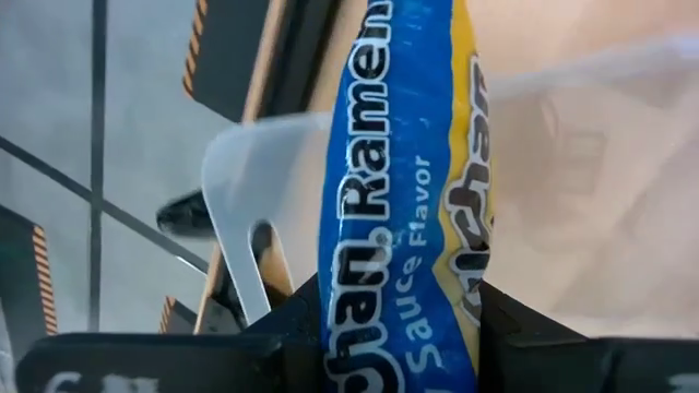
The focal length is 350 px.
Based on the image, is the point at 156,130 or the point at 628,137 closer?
the point at 628,137

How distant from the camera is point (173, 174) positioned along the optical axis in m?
1.343

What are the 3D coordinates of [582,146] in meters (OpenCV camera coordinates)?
(0.099, -0.023, 0.152)

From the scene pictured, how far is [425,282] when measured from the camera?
6.1 centimetres

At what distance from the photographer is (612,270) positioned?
6.35 inches

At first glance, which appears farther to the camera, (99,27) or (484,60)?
(99,27)

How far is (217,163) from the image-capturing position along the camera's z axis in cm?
16.9

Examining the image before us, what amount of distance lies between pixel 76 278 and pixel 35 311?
0.525 metres

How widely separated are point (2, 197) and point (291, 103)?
2402mm

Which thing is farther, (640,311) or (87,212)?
(87,212)

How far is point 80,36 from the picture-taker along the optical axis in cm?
128.6

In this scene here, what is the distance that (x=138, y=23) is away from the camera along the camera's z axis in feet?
3.856

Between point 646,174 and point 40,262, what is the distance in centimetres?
251.5

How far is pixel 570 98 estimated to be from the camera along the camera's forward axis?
148mm

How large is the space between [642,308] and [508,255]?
6.2 centimetres

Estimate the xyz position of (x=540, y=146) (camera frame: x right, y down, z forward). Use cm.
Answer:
(8.4, -2.4, 15.7)

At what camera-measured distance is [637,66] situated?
0.137m
